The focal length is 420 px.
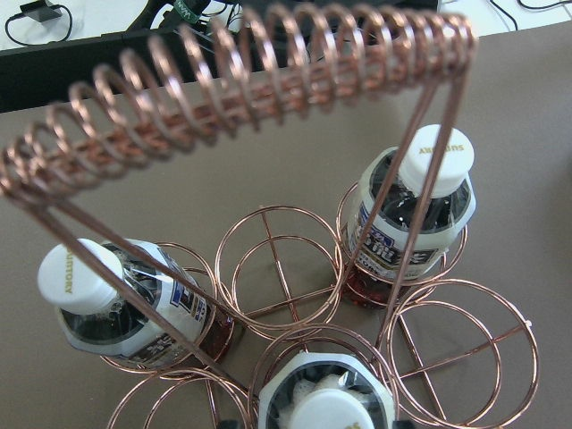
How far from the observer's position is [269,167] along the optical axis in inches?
17.58

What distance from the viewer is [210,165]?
1.484ft

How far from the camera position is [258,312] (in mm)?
373

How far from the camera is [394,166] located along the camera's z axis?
14.2 centimetres

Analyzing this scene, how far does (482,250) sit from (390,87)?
0.355m

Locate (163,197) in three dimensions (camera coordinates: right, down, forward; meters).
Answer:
(-0.130, -0.021, 0.439)

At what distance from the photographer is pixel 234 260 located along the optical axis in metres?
0.403

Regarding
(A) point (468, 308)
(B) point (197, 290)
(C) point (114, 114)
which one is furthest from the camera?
(A) point (468, 308)

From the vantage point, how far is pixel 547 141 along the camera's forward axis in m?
0.435

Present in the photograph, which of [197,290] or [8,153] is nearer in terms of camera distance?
[8,153]

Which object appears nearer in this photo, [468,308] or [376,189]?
[376,189]

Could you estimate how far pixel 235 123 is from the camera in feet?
0.241

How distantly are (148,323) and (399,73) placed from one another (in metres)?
0.169

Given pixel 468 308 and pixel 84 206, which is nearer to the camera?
pixel 468 308

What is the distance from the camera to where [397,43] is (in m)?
0.075

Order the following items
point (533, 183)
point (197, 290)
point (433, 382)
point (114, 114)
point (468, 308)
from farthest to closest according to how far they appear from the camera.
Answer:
point (533, 183) > point (468, 308) > point (433, 382) > point (197, 290) > point (114, 114)

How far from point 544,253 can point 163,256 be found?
0.345 m

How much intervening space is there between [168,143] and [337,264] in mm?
269

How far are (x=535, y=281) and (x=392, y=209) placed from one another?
239 mm

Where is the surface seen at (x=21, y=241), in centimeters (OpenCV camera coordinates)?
(-27.3, 2.6, 42.7)

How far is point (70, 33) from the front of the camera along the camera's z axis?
0.727 m

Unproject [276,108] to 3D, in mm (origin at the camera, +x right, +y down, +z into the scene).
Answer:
(-2, -19, 73)

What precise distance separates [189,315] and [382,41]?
19.9 centimetres
